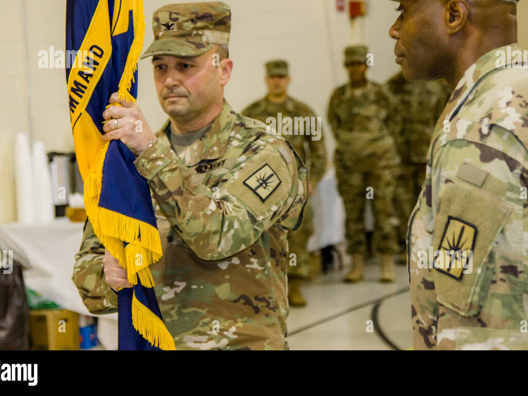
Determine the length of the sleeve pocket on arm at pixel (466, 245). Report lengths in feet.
0.6 ft
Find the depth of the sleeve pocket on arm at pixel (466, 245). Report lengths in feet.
5.0 ft
